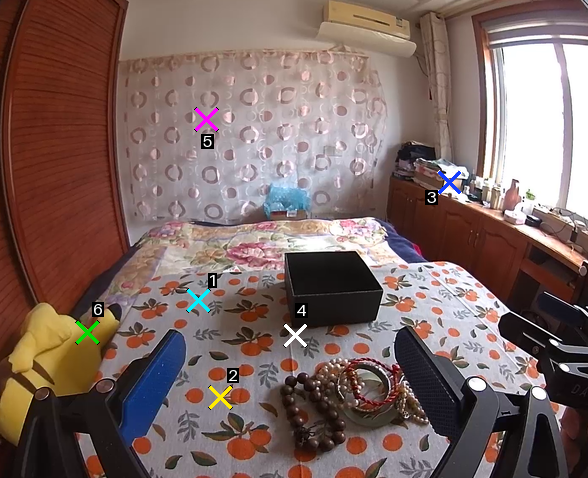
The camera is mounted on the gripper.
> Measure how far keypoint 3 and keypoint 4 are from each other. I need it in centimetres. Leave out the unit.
181.6
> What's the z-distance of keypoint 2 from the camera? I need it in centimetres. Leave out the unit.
23.3
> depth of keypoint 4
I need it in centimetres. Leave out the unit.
33.3
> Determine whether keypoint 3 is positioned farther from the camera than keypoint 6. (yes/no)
Yes
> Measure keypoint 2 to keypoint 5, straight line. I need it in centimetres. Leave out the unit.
208.6
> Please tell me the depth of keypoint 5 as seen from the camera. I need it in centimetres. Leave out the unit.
186.4
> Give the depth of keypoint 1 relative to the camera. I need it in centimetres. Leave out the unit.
39.6
